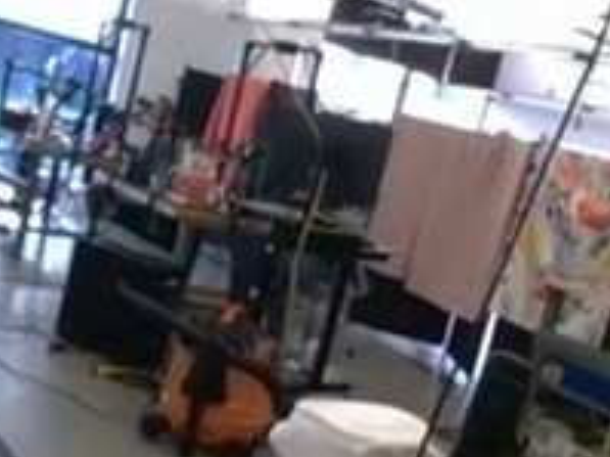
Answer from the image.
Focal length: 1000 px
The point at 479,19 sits 5.38 m from the camera.
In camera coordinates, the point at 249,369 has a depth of 4.27 m.
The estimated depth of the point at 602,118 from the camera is 5.17 m.
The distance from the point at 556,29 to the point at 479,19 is 0.40 m.
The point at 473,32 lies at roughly 5.38 m from the camera.
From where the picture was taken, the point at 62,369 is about 4.96 m away.
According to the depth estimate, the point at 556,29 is 5.28 m from the camera.
